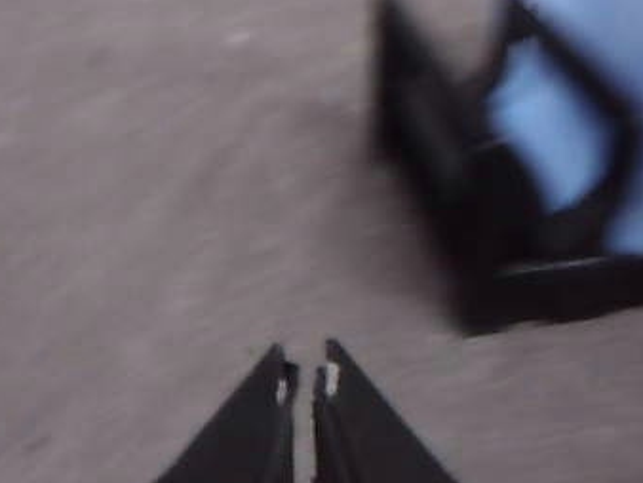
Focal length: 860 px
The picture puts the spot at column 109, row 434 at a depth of 26.9 cm.
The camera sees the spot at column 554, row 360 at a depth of 29.2 cm.
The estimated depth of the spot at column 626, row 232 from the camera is 29.5 cm.
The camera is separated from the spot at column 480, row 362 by 29.1 cm.
